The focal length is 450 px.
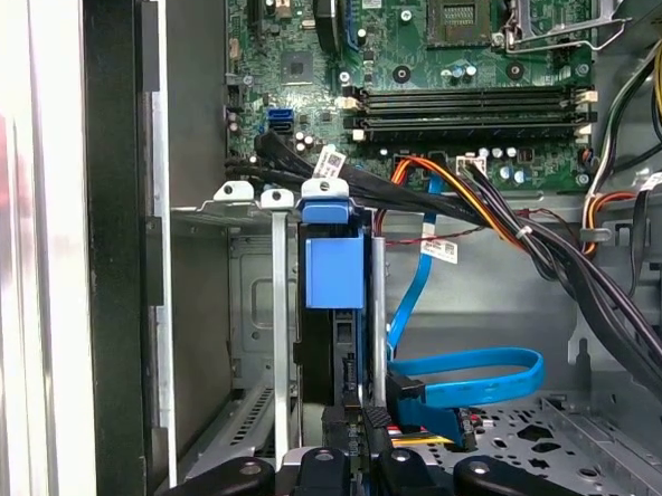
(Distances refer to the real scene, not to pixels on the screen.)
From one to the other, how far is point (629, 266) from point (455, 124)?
0.424 feet

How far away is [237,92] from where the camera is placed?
0.304 meters

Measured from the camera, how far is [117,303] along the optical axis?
0.501 ft

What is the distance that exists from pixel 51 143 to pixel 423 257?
0.292 meters

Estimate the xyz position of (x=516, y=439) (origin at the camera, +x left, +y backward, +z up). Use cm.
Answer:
(-10.9, -25.9, -11.3)

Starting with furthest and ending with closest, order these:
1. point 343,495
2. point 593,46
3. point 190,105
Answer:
point 593,46, point 190,105, point 343,495

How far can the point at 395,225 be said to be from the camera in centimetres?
31.7

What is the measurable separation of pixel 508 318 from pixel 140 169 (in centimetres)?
26.5

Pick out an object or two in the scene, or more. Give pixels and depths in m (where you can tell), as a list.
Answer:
- blue data cable (474, 391)
- disk (333, 273): 0.164 m
- metal drive cage (253, 317): 0.322 m

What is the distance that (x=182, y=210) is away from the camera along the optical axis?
167mm

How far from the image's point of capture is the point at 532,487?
3.71 inches

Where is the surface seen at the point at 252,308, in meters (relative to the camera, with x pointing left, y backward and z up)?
(0.057, -0.322, -0.044)

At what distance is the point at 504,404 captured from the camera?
31.1cm

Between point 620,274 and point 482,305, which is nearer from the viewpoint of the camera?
point 620,274

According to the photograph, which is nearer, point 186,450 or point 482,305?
point 186,450

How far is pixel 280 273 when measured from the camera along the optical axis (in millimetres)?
169

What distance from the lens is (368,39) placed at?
0.304 metres

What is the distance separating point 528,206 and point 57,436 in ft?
1.284
